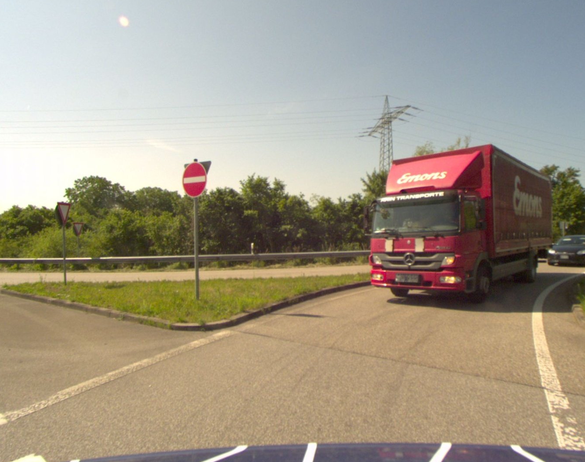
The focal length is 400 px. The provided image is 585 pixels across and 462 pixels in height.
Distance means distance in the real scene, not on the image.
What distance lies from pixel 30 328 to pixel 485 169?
10134mm

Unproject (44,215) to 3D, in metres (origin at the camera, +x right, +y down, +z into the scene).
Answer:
(-30.04, -1.73, 50.15)

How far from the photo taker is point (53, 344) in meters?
6.58

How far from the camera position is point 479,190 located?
890 centimetres

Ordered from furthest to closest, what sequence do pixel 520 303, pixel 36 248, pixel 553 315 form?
1. pixel 36 248
2. pixel 520 303
3. pixel 553 315

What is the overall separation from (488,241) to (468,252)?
1.28 metres

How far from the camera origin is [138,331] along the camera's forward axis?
23.7ft

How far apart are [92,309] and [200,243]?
60.6 ft

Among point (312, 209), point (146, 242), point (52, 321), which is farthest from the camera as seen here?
point (146, 242)

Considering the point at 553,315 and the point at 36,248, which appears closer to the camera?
the point at 553,315

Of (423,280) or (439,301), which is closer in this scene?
(423,280)

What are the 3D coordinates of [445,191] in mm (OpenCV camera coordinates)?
(3382, -868, 8577)

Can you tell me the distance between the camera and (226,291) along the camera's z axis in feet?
36.3

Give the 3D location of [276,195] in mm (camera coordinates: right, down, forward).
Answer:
(-1008, -2367, 26984)

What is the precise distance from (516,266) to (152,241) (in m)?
26.4

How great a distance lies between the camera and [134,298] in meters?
10.0

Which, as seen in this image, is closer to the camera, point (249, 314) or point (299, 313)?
point (249, 314)

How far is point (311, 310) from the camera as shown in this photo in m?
8.95

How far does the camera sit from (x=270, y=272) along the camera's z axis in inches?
759

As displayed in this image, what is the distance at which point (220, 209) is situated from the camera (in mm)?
26785

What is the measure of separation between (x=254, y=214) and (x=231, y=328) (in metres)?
19.0

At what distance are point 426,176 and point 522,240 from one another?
378 cm

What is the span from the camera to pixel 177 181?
8.61m
